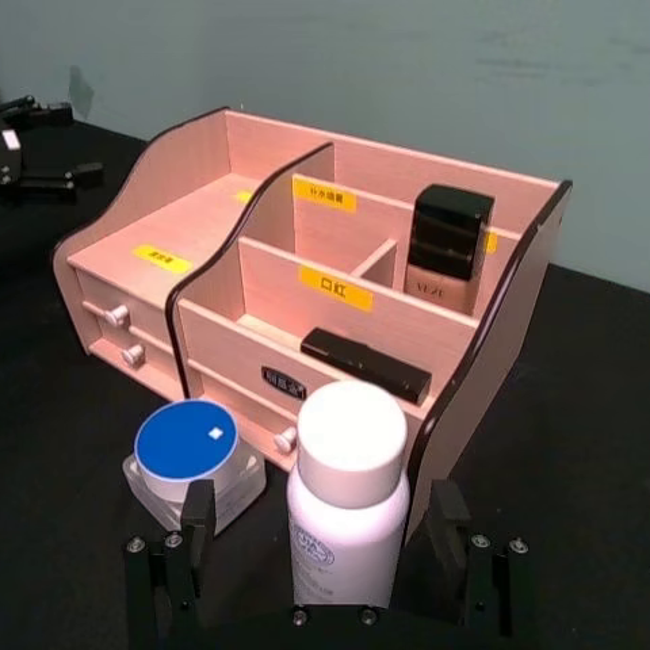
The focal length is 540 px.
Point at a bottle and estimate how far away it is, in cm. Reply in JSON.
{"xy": [348, 490], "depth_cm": 16.3}
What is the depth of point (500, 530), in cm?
28.9
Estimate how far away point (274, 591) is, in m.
0.270
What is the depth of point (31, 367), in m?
0.401
